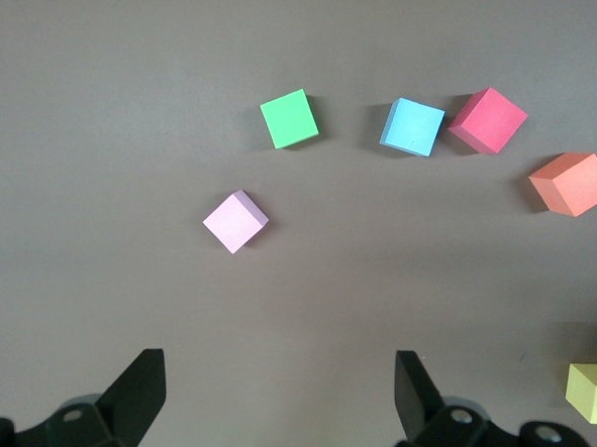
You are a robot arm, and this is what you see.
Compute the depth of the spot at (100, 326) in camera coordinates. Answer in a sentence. The depth of the spot at (100, 326) is 649 mm.
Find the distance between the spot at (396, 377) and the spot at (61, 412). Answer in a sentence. The direct distance between the spot at (396, 377) and the spot at (61, 412) works out to 117 mm.
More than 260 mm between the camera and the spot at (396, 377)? no
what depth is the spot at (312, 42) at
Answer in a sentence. In this image, the depth of the spot at (312, 42) is roughly 548 mm.
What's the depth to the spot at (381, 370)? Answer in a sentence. The camera depth at the spot at (381, 370) is 630 mm.
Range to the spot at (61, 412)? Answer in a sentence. The distance between the lens and the spot at (61, 412) is 106 mm.
